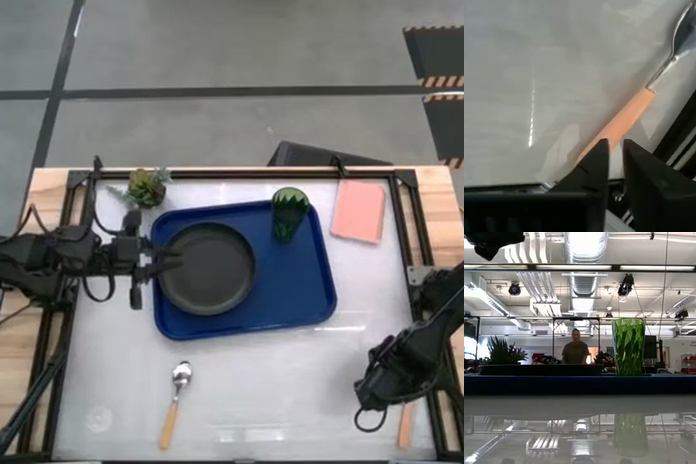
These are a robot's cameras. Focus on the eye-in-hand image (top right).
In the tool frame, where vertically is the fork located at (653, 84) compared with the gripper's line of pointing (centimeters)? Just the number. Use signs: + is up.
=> 3.1
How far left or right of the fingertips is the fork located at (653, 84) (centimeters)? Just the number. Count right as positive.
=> 1.9
